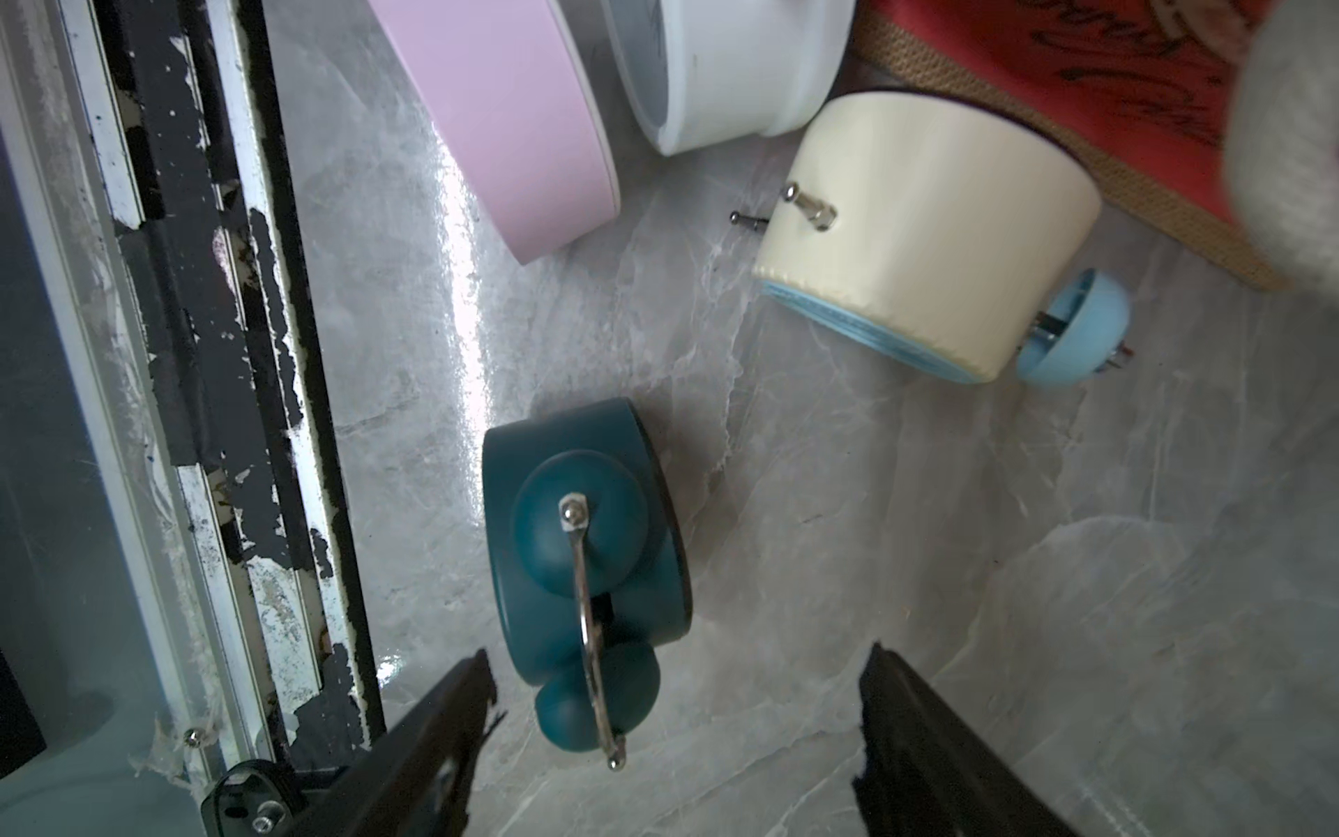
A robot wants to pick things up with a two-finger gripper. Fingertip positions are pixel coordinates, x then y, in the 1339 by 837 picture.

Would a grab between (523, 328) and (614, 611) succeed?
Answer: No

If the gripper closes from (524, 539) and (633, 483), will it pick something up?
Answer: No

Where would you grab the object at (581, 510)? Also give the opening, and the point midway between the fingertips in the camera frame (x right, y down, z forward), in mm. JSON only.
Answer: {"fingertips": [[470, 573], [708, 495]], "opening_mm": 78, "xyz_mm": [-24, 34, 146]}

